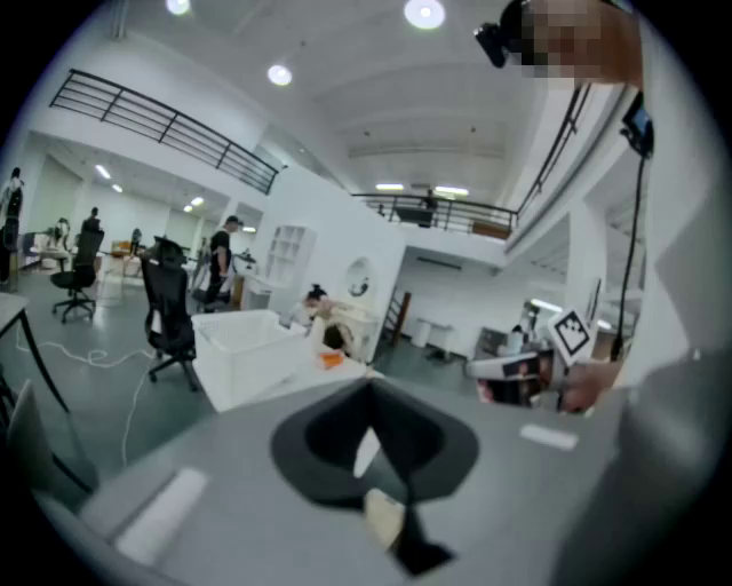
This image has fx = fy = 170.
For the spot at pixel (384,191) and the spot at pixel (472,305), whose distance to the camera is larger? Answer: The spot at pixel (384,191)
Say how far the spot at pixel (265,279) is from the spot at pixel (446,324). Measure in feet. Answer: 14.3 ft
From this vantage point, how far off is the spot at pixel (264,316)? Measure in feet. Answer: 2.4 ft
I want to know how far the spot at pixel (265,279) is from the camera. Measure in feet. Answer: 9.6 ft
